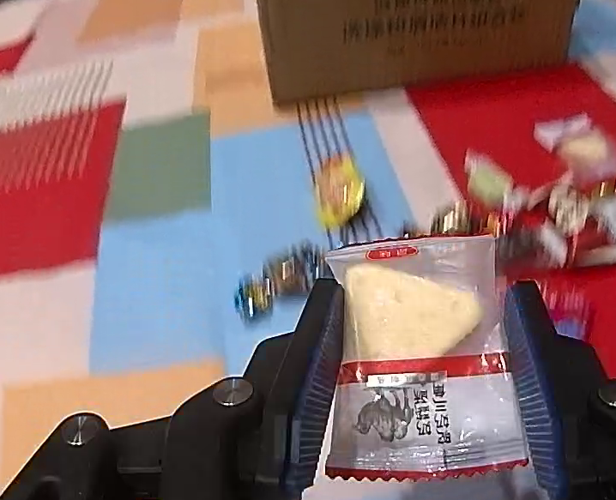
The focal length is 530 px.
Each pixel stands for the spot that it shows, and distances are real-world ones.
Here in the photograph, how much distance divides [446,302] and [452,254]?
0.02m

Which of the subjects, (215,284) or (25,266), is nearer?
(215,284)

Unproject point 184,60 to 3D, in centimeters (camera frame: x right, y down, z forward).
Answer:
(-11.2, -15.8, 43.0)

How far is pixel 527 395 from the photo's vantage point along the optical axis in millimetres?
93

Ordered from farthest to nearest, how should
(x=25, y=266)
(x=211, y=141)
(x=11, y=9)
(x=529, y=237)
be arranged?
(x=11, y=9)
(x=211, y=141)
(x=25, y=266)
(x=529, y=237)

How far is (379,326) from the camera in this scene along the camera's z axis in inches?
4.72

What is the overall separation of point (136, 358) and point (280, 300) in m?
0.08

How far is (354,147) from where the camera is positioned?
330 mm

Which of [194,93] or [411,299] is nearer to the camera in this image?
[411,299]

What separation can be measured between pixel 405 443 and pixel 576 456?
47mm

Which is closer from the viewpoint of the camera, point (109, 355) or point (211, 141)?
point (109, 355)

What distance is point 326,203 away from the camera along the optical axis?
288 millimetres

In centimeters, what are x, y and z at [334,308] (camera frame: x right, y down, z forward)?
(0.5, 1.3, 11.5)

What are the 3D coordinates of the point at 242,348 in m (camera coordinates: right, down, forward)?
(-0.032, 0.047, 0.247)

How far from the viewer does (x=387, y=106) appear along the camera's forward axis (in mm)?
354

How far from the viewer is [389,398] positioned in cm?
11.3

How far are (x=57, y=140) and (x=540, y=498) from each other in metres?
0.39

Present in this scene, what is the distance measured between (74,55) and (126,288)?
0.32 metres

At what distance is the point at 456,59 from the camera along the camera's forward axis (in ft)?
1.14

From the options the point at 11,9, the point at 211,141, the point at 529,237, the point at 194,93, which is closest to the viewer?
the point at 529,237

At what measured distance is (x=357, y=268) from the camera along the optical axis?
0.13 metres

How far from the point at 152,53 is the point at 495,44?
11.92 inches

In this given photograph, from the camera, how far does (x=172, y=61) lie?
0.43 meters
